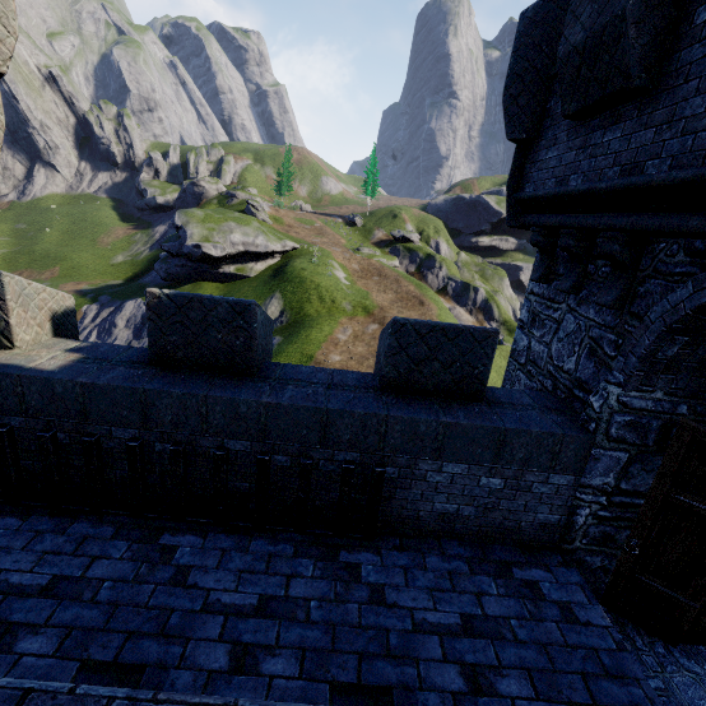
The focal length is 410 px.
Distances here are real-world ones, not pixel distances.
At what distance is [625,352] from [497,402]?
1.54 m

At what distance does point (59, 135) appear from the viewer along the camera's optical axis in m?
74.1

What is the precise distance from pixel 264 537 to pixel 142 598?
1396 mm

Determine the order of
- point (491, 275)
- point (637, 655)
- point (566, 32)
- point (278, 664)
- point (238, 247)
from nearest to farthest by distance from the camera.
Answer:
1. point (278, 664)
2. point (637, 655)
3. point (566, 32)
4. point (238, 247)
5. point (491, 275)

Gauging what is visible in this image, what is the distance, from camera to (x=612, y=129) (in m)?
4.70

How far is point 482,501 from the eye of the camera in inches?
200

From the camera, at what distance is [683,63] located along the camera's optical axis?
12.4 feet

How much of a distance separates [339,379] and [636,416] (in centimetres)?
354

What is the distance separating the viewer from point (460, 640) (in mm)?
3927

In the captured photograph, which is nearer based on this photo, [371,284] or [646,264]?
[646,264]

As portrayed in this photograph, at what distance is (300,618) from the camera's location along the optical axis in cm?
395

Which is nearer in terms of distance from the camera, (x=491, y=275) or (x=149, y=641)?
(x=149, y=641)

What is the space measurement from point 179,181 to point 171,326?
8194 cm

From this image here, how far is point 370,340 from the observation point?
35.1 meters

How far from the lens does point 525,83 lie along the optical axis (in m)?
6.63

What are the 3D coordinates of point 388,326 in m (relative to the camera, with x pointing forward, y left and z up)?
(5.24, -0.45, 0.33)

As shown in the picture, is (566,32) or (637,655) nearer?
(637,655)

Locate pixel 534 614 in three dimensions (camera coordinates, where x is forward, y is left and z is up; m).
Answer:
(4.33, -1.96, -2.83)

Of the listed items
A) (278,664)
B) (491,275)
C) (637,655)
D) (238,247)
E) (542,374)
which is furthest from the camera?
(491,275)

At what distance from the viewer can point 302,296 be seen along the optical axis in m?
39.9

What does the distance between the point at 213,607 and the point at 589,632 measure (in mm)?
3889

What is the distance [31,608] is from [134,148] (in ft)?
299

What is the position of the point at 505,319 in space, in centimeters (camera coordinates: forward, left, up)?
(4947, -1834, 400)
